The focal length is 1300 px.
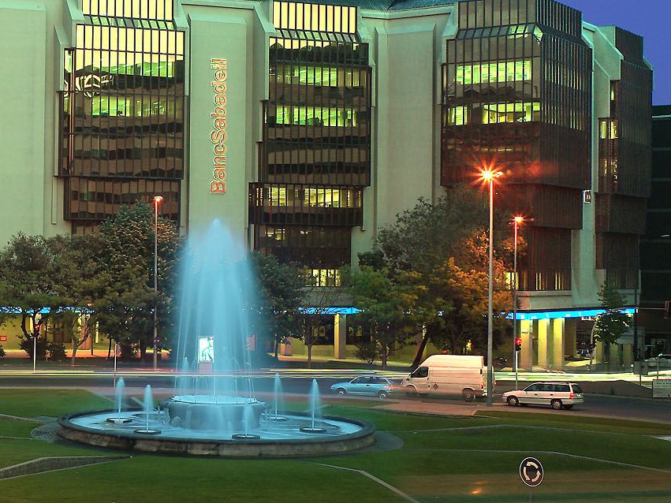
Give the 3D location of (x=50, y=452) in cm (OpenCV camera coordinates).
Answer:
(-827, 589, 3749)

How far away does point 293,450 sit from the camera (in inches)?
1543

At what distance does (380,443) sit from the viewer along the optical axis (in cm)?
4326

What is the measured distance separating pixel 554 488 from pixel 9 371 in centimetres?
4865

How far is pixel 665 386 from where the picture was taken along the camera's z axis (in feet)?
248

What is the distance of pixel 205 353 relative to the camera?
2975 inches

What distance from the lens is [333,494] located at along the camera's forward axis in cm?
3255

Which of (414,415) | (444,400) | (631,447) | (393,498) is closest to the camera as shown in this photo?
(393,498)

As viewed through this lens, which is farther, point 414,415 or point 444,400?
point 444,400

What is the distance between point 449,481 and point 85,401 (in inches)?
882

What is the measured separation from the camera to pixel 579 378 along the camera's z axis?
3276 inches

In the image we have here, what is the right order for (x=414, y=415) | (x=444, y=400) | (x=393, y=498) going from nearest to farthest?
(x=393, y=498) < (x=414, y=415) < (x=444, y=400)

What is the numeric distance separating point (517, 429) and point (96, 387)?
2482 cm

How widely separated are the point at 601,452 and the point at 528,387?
69.4 feet

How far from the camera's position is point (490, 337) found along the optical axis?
61047 millimetres

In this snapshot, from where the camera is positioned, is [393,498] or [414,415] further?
[414,415]

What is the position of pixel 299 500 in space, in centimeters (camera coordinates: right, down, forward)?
(-93, 586, 3153)

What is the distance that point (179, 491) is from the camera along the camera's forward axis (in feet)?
105

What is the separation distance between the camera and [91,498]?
1204 inches

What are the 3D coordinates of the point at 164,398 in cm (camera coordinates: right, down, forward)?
(-777, 668, 5919)

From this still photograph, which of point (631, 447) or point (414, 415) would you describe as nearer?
point (631, 447)

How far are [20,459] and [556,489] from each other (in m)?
14.3

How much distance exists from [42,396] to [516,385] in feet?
76.4
